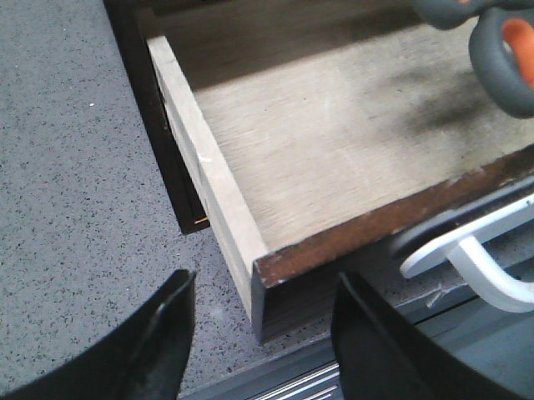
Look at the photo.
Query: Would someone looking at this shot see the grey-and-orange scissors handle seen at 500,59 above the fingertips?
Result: Yes
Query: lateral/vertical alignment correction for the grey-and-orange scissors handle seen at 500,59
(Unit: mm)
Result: 94 mm right, then 60 mm up
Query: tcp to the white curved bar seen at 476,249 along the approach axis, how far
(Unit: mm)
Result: About 35 mm
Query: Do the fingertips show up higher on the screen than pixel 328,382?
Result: Yes
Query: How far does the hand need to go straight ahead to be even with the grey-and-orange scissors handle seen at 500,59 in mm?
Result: About 74 mm
